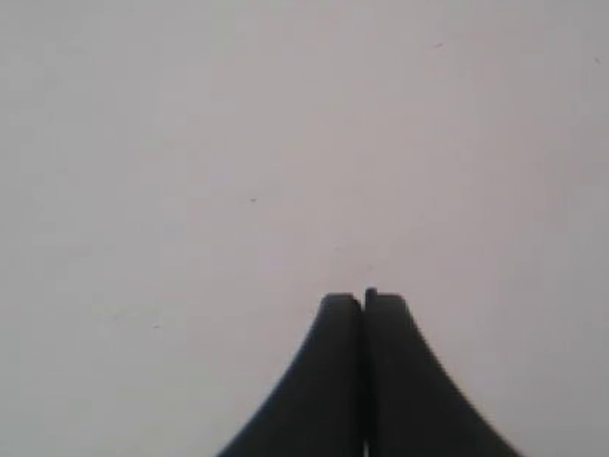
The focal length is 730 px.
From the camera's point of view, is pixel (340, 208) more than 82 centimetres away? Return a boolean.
False
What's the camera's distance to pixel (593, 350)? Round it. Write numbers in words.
Twenty-nine centimetres.
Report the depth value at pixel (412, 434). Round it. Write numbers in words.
Eight centimetres.
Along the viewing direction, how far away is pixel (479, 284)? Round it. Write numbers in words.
Thirty-two centimetres.
